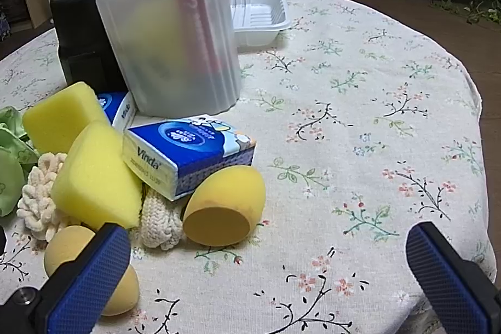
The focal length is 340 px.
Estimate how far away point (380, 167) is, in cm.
23.4
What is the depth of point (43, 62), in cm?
41.0
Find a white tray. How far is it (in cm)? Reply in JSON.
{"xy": [258, 15], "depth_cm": 48.0}
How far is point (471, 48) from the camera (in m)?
1.44
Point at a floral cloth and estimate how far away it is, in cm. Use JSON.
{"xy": [376, 100], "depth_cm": 30.0}
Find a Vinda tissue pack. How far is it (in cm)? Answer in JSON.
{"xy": [187, 155], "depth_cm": 18.5}
